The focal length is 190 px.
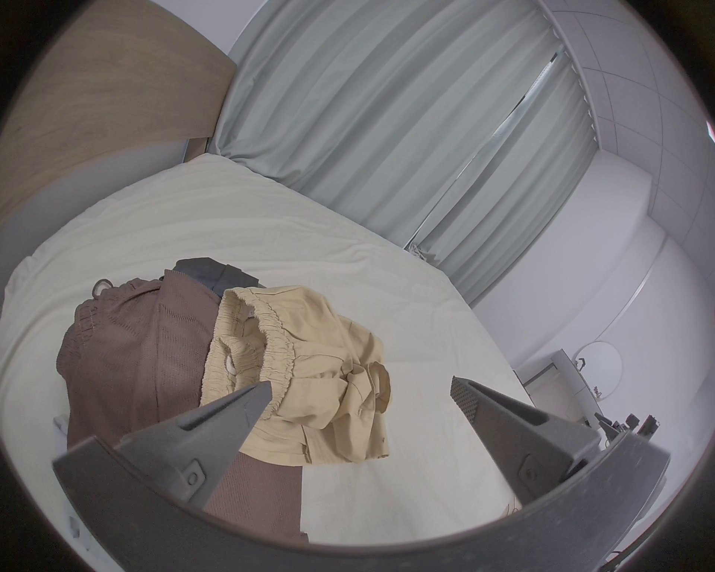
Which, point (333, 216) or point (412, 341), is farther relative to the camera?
point (333, 216)

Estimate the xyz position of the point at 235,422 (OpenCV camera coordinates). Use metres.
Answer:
(-0.049, 0.055, 0.060)

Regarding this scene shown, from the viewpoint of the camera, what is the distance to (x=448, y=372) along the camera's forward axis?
0.53 m

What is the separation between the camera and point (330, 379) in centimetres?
19.8

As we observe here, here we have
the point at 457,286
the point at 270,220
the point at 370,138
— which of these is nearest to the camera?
the point at 270,220

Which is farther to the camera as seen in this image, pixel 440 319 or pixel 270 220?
pixel 440 319

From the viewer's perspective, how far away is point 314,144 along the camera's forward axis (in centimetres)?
85.5

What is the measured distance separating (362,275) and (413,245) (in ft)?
3.08

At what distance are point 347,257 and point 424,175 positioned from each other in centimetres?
84.8

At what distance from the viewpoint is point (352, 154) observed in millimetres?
952

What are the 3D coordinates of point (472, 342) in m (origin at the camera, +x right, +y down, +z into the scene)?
(0.572, 0.276, 0.856)

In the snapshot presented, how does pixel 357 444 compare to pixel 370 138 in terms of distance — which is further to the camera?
pixel 370 138

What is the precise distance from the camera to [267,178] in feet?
2.90

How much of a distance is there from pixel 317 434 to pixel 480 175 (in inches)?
65.21

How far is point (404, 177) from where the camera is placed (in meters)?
1.09

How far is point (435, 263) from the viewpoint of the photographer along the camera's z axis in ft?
5.29

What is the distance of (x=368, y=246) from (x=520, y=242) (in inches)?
69.65

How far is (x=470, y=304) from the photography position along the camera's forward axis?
2118 mm

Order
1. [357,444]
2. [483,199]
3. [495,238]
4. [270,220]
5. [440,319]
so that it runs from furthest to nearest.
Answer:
[495,238] > [483,199] > [440,319] > [270,220] > [357,444]

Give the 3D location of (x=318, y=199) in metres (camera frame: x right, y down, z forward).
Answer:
(-0.227, -0.522, 1.088)

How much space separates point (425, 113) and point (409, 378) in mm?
1286

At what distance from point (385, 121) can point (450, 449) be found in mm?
1360

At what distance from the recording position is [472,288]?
6.261ft
